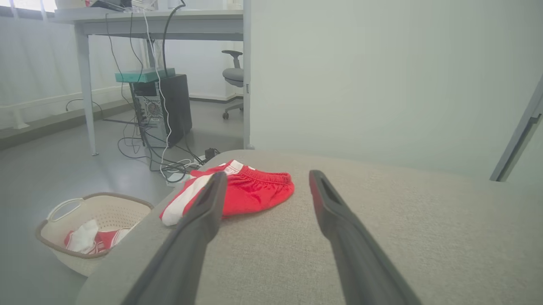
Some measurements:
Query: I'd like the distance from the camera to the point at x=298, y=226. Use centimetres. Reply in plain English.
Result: From the lens, the point at x=298, y=226 is about 31.5 cm away.
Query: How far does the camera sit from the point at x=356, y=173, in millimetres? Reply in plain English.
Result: The point at x=356, y=173 appears at a camera distance of 469 mm.
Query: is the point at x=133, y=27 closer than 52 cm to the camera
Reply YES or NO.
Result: NO
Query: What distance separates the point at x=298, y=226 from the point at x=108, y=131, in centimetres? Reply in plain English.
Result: The actual distance between the point at x=298, y=226 and the point at x=108, y=131 is close to 216.8 cm.
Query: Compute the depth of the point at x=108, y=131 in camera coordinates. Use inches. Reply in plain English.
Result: In this image, the depth of the point at x=108, y=131 is roughly 72.0 in.
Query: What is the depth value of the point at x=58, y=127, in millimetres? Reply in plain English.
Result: From the viewpoint of this photo, the point at x=58, y=127 is 1804 mm away.
